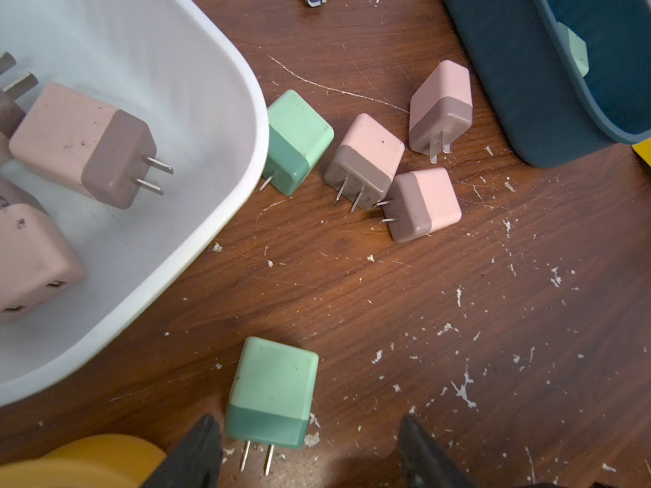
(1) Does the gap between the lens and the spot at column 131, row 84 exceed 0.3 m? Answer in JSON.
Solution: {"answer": false}
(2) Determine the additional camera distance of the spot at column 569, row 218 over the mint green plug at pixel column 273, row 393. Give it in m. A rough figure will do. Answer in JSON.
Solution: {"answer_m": 0.17}
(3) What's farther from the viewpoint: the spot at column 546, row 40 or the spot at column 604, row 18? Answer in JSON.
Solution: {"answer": "spot at column 604, row 18"}
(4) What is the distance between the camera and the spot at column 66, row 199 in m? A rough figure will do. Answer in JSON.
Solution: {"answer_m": 0.14}
